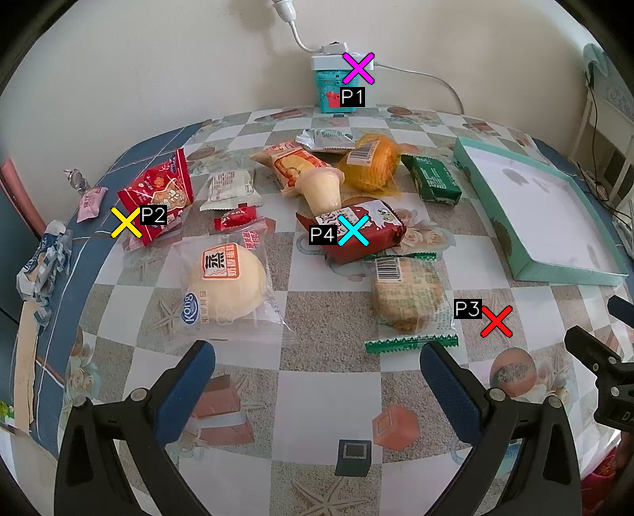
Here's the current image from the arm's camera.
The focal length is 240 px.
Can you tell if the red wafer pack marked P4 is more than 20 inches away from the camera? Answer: no
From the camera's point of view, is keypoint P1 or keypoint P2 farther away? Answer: keypoint P1
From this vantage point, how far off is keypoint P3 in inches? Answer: roughly 6.1 inches
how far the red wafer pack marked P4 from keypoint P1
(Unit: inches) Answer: roughly 14.6 inches
